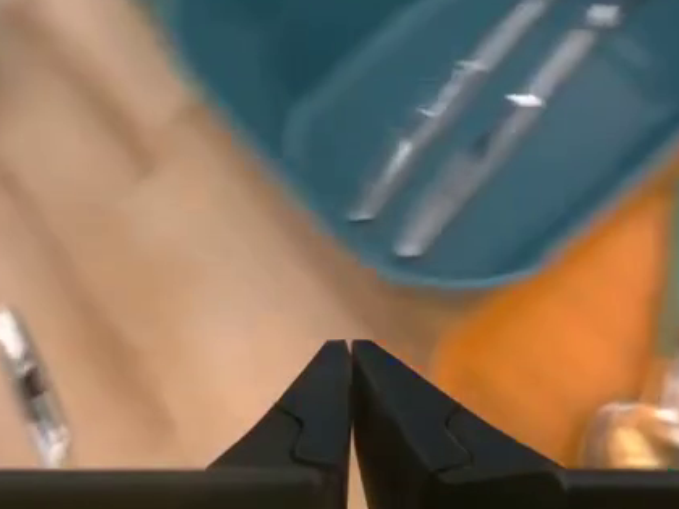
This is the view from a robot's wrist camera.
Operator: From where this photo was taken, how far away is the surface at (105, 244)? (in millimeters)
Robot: 310 millimeters
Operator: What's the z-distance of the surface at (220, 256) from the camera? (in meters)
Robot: 0.298 meters
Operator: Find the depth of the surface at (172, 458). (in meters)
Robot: 0.271 meters
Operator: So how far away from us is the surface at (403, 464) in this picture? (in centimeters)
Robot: 6.9 centimeters
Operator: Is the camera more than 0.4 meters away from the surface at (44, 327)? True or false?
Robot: false
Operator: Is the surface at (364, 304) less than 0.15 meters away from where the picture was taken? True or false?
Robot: false
